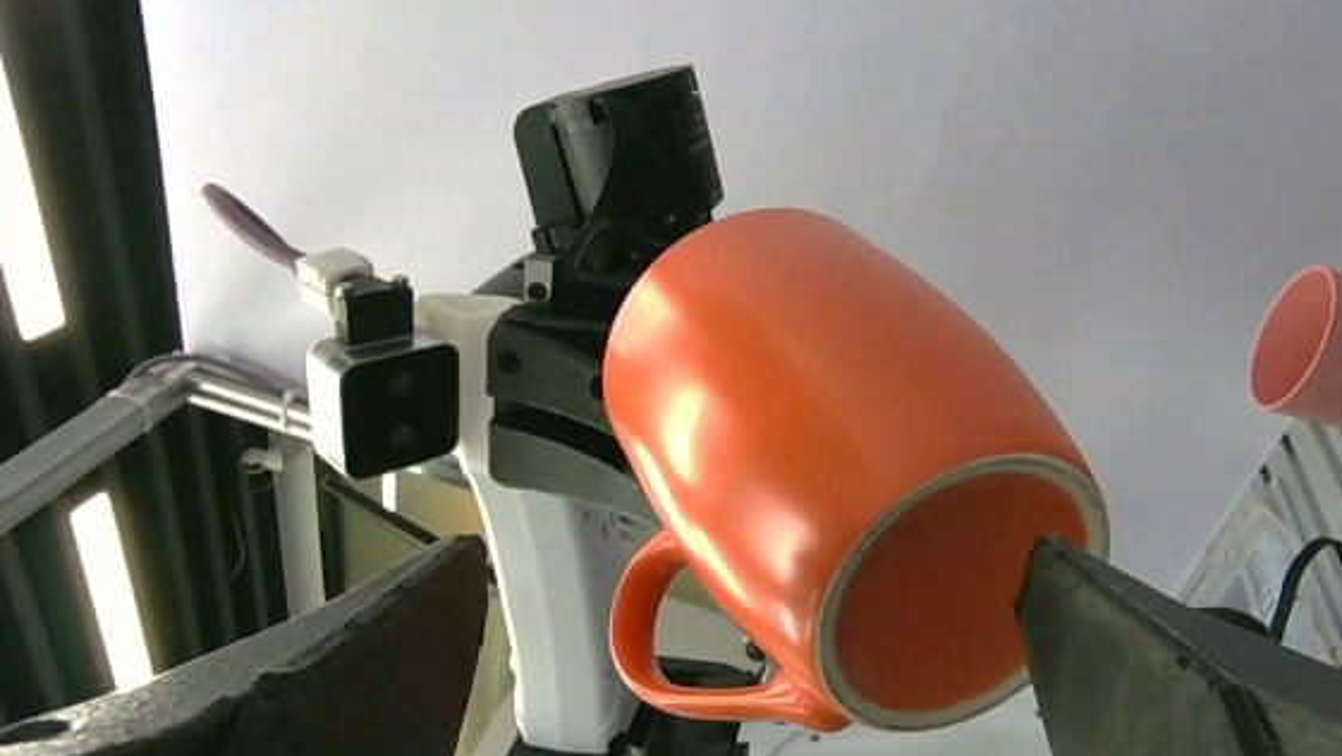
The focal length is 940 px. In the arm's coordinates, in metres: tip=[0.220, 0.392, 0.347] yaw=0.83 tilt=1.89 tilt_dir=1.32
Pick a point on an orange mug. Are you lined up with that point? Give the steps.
Orange mug: pixel (855, 470)
Spot straight below the gripper: (845, 585)
Offset right in the picture ≈ 0.017 m
Offset up in the picture ≈ -0.005 m (measured parallel to the ground, though from here the point appears above the landing spot)
Picture right, in the arm's axes = (cos(yaw), sin(yaw)) = (cos(0.83), sin(0.83)) = (0.675, 0.738)
Picture up, in the arm's axes = (-sin(yaw), cos(yaw)) = (-0.738, 0.675)
Move = offset right × picture right + offset up × picture up = 0.017 × (0.675, 0.738) + (-0.005) × (-0.738, 0.675) = (0.015, 0.009) m
Goal = tip + move = (0.220, 0.392) + (0.015, 0.009) = (0.235, 0.401) m
Length of the move = √(0.015² + 0.009²) = 0.017 m
Lined up (within 0.02 m)? 0.017 < 0.02, so yes
